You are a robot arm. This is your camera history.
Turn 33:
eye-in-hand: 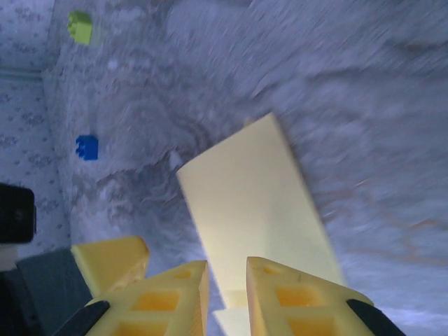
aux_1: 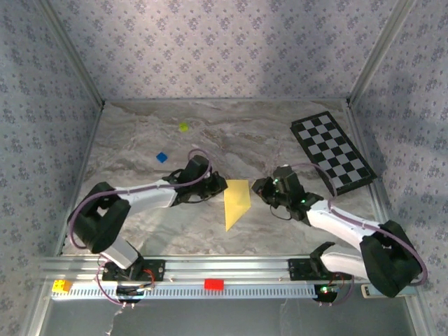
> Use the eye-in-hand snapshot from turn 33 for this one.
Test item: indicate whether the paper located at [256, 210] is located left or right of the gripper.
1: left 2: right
2
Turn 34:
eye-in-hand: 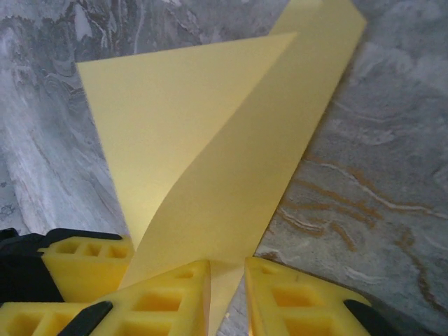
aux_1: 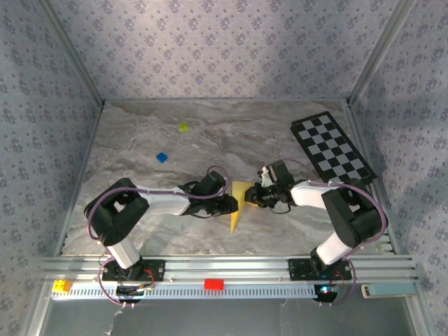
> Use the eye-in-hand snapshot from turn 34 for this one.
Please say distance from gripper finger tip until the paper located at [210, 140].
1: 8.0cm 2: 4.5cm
2
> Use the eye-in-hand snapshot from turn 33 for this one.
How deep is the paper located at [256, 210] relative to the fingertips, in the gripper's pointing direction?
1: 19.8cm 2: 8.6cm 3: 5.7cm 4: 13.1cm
2
